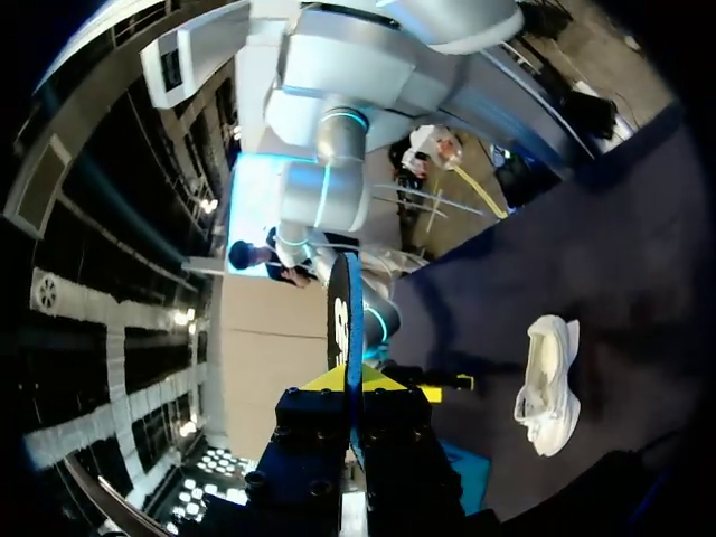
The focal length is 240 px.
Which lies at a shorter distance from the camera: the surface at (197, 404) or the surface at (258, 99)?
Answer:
the surface at (258, 99)
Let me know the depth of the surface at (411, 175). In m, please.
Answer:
The camera is 2.47 m from the surface at (411, 175).
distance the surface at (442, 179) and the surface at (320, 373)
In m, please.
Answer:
2.25 m
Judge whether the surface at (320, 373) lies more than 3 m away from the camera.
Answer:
no
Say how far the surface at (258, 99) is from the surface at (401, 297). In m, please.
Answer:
Estimated: 2.70 m.
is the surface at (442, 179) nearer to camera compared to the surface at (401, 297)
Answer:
no
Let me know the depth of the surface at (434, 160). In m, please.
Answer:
That's 1.98 m.
